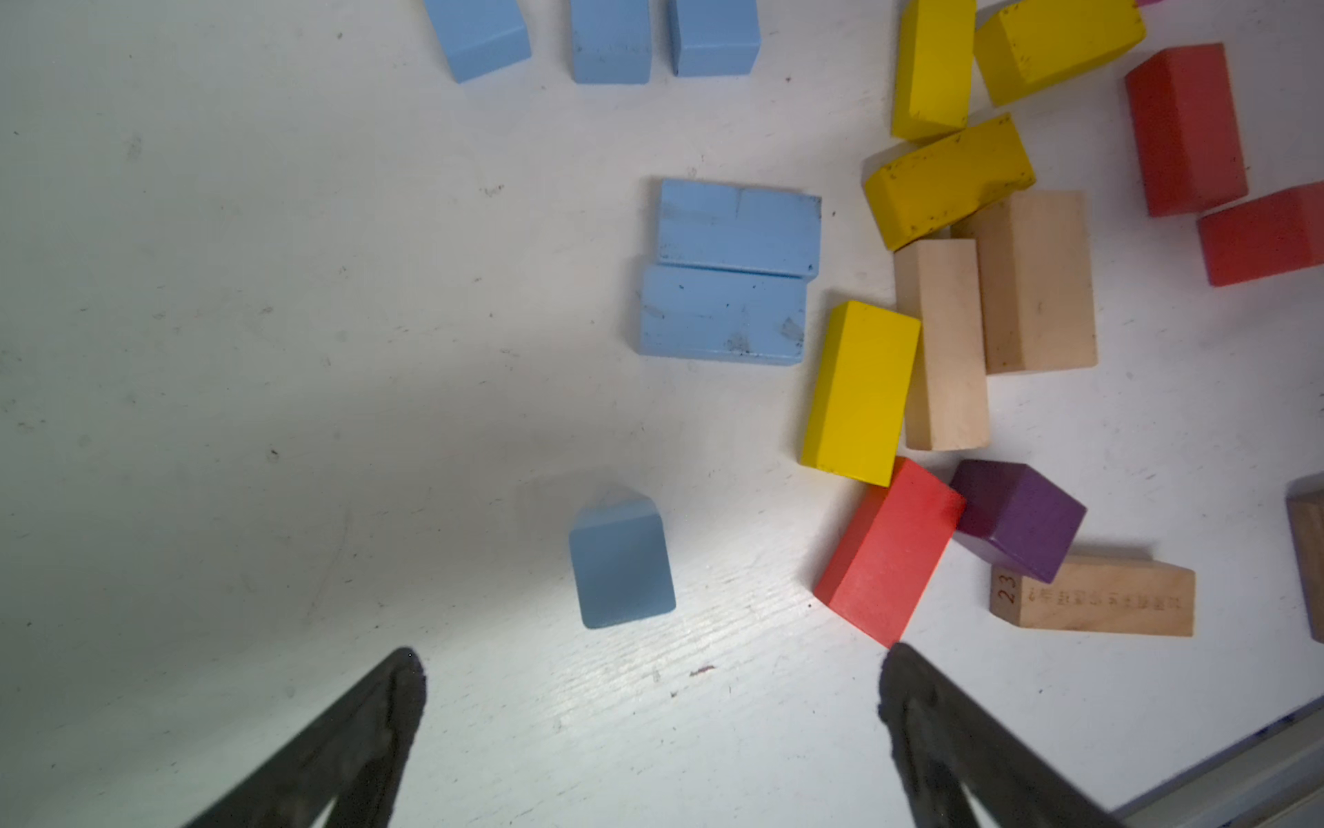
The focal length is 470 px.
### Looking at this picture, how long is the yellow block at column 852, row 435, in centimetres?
5.9

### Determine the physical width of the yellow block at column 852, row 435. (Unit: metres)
0.033

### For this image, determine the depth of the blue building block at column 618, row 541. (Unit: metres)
0.146

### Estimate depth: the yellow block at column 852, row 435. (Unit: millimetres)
170

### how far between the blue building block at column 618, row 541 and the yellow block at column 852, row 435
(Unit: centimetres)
9.3

